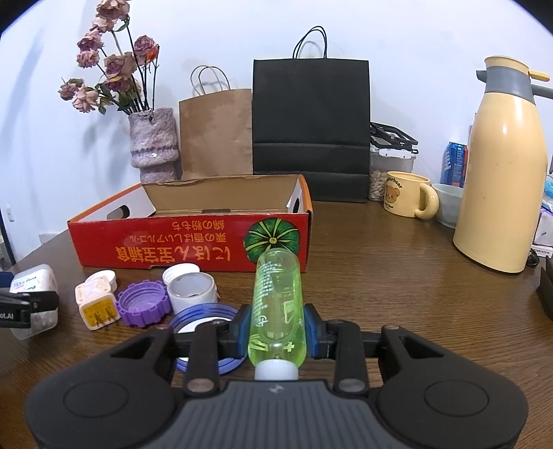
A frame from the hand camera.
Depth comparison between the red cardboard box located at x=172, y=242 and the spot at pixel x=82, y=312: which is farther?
red cardboard box located at x=172, y=242
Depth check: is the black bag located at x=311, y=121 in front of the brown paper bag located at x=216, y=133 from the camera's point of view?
yes
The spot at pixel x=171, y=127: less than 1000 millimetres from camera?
yes
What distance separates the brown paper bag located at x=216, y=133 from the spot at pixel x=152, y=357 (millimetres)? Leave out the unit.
608
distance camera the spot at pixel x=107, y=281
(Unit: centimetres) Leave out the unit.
21.3
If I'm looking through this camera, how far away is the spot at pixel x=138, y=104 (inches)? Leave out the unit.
19.6
